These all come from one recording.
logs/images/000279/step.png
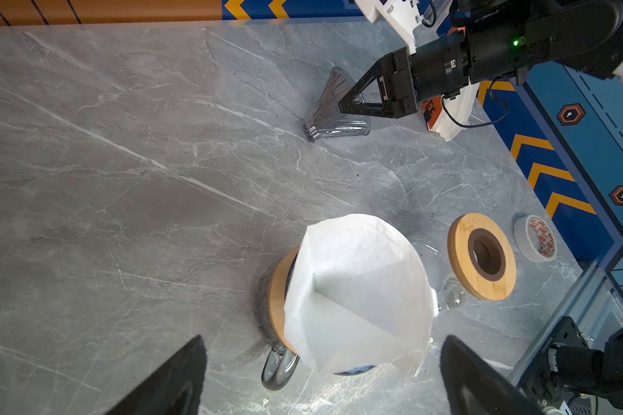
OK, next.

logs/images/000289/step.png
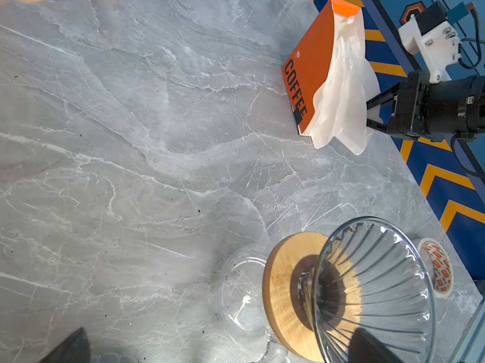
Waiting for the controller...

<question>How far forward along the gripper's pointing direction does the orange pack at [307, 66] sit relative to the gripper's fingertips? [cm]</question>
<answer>Close to 38.3 centimeters.</answer>
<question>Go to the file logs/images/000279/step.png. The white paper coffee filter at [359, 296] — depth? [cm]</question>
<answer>I'd say 21.0 centimeters.</answer>
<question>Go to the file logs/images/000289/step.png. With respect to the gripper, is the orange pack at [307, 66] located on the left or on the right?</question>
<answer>Right, no doubt.</answer>
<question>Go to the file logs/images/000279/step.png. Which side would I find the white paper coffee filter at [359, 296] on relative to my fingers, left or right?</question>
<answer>Right, judging by the image.</answer>
